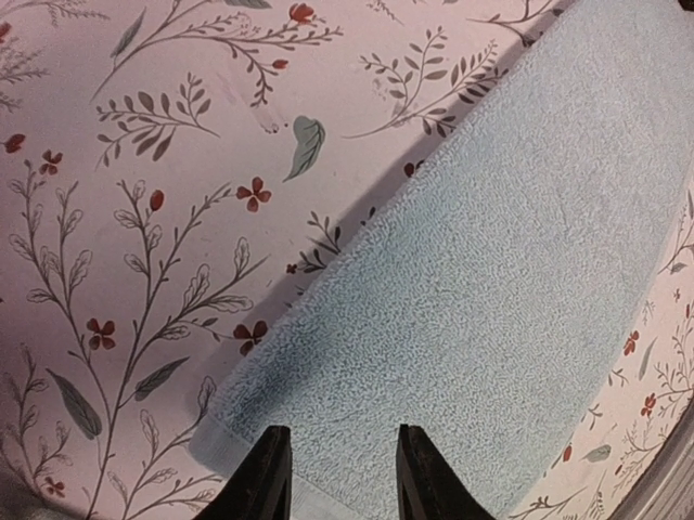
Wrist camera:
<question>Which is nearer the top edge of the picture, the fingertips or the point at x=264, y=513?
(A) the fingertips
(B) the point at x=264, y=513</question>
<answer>(A) the fingertips</answer>
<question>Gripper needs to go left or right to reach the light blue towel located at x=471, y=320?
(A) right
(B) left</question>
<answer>(A) right</answer>
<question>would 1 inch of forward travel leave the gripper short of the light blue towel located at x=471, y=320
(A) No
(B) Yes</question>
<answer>(B) Yes</answer>
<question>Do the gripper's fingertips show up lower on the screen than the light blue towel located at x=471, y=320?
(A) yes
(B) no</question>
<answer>(A) yes</answer>
